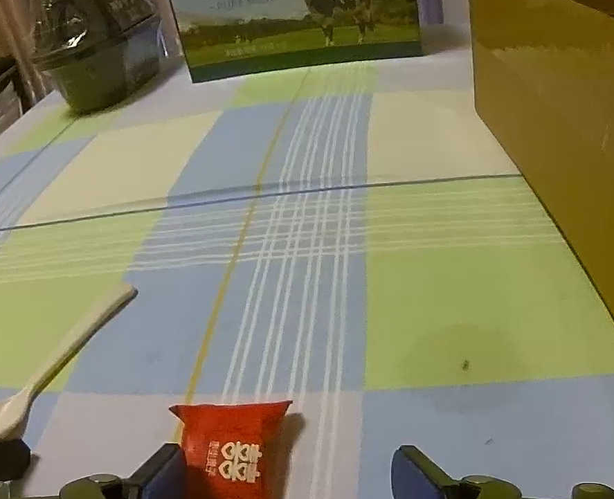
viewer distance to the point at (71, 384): 0.231 m.
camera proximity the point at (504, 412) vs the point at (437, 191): The point at (504, 412).
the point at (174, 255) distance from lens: 0.309 m.
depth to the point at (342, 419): 0.194 m.
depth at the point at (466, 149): 0.364 m.
